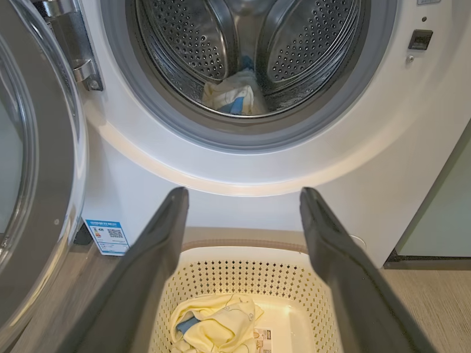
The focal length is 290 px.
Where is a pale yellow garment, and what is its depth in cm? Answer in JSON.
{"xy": [214, 349], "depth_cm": 42.9}
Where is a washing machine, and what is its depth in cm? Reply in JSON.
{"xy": [363, 33], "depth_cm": 34.0}
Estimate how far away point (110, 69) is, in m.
0.373
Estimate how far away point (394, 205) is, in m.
0.478
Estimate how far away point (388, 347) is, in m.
0.054
